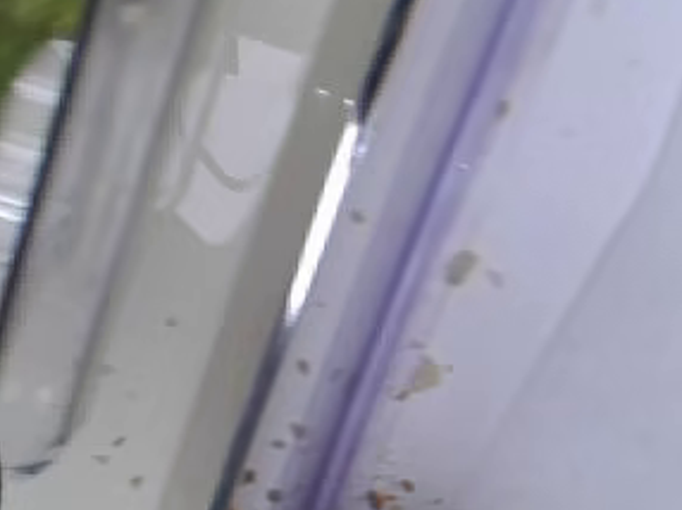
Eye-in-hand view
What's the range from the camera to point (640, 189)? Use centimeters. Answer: 20.2 centimeters
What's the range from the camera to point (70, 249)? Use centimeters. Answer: 21.1 centimeters
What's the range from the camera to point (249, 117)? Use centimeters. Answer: 19.9 centimeters
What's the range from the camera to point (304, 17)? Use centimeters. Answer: 19.1 centimeters
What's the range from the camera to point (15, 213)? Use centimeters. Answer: 20.9 centimeters
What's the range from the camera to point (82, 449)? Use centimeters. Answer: 22.9 centimeters
